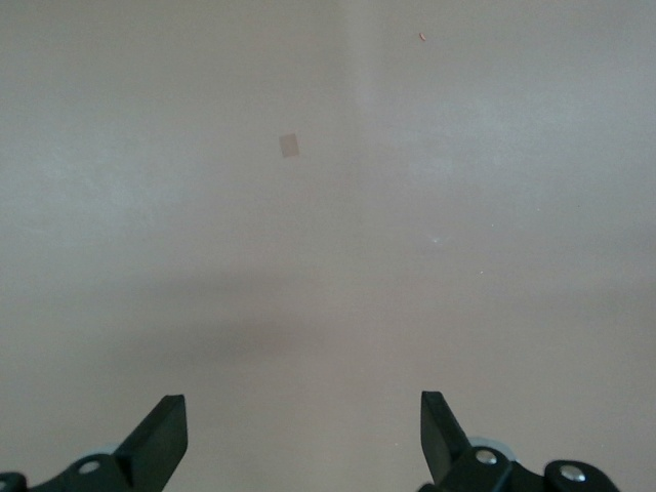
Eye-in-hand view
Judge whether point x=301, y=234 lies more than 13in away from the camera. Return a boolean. true
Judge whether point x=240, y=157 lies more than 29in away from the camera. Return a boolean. false
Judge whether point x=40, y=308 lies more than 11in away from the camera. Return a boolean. true
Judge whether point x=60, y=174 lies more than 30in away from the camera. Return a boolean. false
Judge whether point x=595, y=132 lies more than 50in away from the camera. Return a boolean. false
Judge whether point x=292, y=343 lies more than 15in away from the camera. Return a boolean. true
